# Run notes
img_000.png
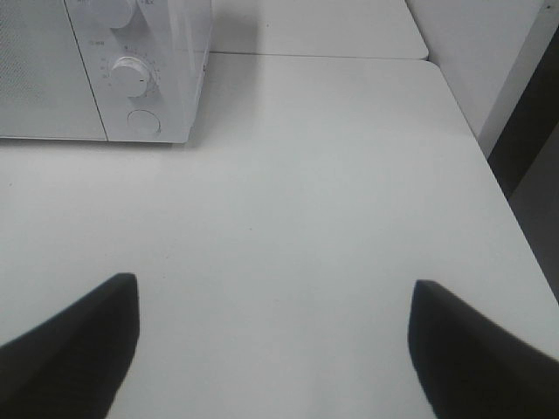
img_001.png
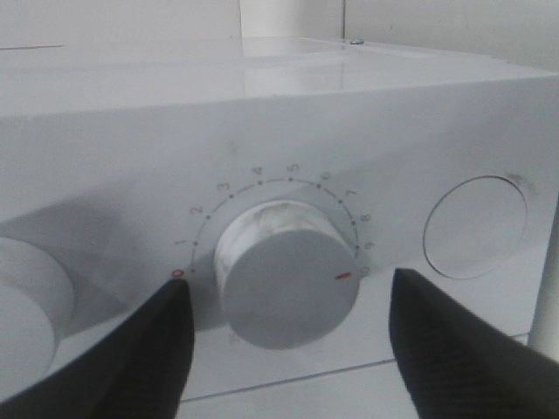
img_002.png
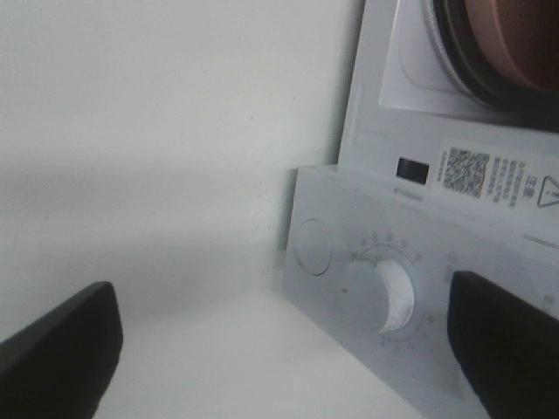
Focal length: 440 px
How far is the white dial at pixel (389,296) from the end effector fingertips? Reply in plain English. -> Distance from the fingertips to the white dial at pixel (389,296): 103 mm.
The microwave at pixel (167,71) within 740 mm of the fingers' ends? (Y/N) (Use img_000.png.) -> Y.
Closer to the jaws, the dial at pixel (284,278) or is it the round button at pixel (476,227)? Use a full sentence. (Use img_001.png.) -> Of the round button at pixel (476,227) and the dial at pixel (284,278), the fingertips are closer to the dial.
